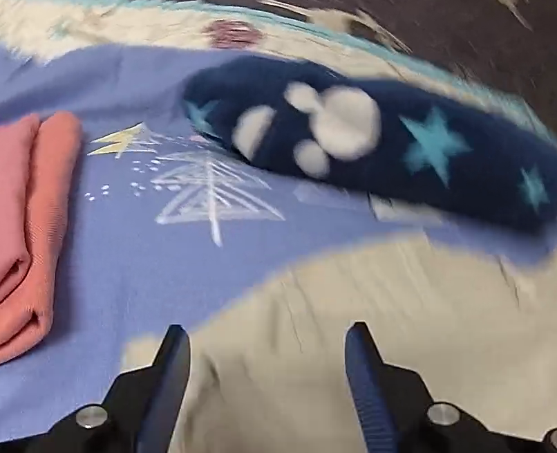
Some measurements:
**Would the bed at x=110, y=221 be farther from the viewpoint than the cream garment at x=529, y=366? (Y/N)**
Y

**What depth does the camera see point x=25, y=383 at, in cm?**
20.2 cm

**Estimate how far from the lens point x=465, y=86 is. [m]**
0.840 m

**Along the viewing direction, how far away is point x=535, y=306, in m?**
0.265 m

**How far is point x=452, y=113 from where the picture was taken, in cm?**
33.9 cm

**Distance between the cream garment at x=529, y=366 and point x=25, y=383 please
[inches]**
11.9 in

